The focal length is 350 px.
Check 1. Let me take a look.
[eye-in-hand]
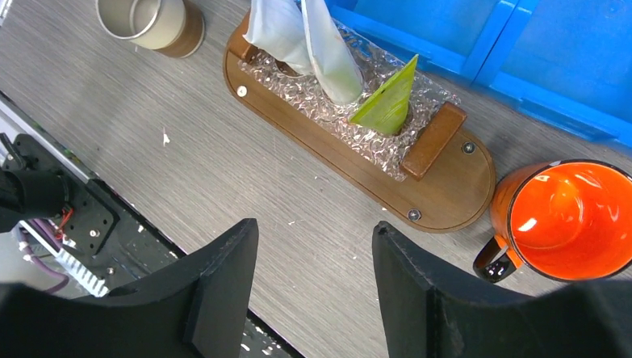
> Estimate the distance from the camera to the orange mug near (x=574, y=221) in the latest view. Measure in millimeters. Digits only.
308
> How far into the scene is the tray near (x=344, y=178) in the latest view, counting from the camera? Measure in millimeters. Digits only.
345
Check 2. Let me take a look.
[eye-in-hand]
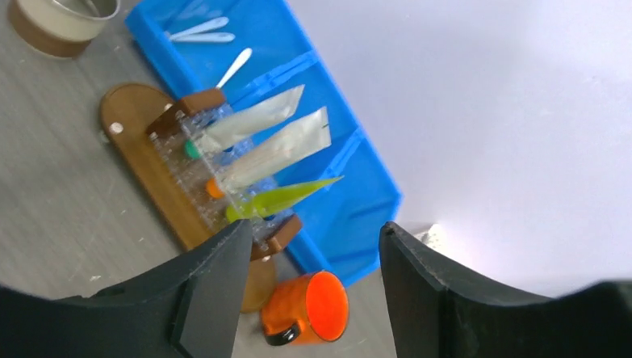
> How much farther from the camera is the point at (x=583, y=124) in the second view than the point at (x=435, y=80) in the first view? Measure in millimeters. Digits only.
290
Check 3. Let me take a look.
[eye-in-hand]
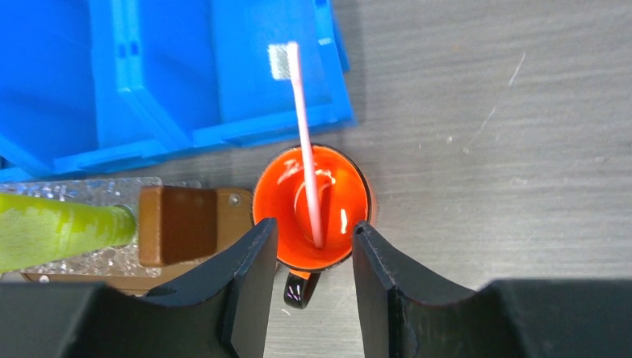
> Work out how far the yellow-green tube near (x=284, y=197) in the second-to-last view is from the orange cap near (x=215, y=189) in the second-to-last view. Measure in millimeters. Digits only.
82
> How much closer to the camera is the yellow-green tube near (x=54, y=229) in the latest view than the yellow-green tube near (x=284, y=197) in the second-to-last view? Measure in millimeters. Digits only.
160
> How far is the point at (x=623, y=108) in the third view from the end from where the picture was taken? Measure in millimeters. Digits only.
302
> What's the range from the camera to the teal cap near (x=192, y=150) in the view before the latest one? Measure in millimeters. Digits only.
380
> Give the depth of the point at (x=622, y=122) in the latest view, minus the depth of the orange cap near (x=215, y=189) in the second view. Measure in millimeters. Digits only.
-116
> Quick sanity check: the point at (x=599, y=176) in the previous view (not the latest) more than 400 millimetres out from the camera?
Yes.
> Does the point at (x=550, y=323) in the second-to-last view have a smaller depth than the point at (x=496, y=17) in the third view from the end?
Yes.
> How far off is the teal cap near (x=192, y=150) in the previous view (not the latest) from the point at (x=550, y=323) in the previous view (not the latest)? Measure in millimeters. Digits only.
377
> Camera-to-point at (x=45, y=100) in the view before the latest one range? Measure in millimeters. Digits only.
355
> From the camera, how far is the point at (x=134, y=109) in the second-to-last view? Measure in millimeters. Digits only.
397
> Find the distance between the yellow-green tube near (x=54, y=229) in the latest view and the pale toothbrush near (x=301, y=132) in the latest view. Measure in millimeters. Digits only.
163
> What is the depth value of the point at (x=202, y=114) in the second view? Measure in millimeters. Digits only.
376
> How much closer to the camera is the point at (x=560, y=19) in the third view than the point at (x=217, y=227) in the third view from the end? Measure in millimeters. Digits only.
124
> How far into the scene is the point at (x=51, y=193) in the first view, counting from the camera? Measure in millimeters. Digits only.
437
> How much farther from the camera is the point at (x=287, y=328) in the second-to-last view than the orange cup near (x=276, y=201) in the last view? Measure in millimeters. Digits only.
153
